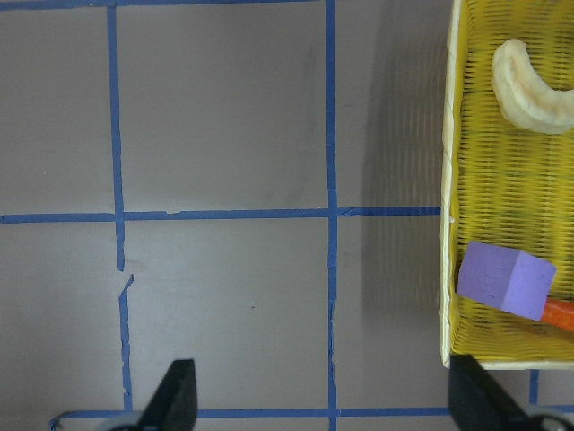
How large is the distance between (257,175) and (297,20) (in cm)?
17.4

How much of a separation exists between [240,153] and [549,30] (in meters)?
0.360

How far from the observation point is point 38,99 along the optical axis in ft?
1.534

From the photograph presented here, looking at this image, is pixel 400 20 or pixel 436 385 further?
pixel 436 385

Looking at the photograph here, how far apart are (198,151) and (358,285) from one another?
23.8cm

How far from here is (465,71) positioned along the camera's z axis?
0.451 metres

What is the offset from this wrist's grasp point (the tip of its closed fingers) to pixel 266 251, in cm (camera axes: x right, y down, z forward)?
(-3.7, -1.8, 31.9)

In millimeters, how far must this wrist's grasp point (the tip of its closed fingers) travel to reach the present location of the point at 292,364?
350

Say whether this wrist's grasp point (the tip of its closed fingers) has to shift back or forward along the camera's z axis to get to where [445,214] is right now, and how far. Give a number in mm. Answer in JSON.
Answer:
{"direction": "forward", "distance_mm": 236}

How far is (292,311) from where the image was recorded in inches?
19.10

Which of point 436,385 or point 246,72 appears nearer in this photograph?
point 246,72

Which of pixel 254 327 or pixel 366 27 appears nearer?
pixel 366 27

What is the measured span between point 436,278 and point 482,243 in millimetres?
76

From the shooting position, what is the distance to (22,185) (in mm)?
478

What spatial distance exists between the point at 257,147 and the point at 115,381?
32.6 cm

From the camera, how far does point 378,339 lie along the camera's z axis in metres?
0.486

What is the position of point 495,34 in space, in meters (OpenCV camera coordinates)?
(0.224, -0.197, 0.447)

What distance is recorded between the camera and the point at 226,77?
46.1cm

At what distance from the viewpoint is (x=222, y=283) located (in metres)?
0.484

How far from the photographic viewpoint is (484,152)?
18.09 inches

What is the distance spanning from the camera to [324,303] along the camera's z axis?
48.3 cm

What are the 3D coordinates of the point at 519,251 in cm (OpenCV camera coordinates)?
(21.5, 3.2, 38.7)

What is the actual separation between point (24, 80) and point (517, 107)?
0.529 metres

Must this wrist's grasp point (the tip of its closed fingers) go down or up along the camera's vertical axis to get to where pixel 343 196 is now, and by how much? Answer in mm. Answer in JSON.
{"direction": "up", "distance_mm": 81}

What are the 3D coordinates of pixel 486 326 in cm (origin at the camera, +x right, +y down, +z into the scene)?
(22.1, 12.2, 46.2)
